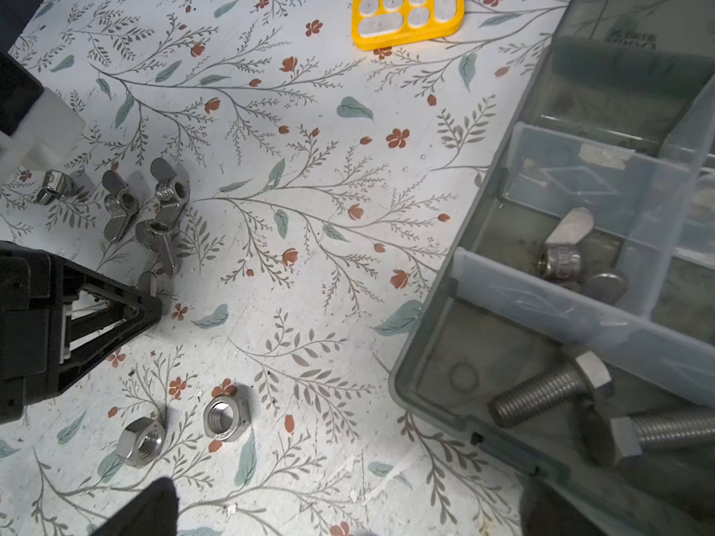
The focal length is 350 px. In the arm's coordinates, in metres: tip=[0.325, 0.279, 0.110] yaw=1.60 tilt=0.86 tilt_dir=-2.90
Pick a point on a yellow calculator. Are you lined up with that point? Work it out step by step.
Yellow calculator: at (389, 22)
Going straight down, the gripper lands at: (389, 470)
Gap right in the image ~ 0.018 m
Gap up in the image ~ 0.297 m
Image right, in the arm's axes = (cos(yaw), sin(yaw)) = (cos(1.60), sin(1.60)) = (-0.029, 1.000)
Image up, in the arm's axes = (-sin(yaw), cos(yaw)) = (-1.000, -0.029)
Move = gap right * image right + gap up * image up = 0.018 * (-0.029, 1.000) + 0.297 * (-1.000, -0.029) = (-0.298, 0.009) m
New position = tip + move = (0.325, 0.279) + (-0.298, 0.009) = (0.027, 0.288) m
Length of the move = sqrt((-0.298)**2 + 0.009**2) = 0.298 m
Lined up (within 0.02 m)? 0.298 >= 0.02, so no
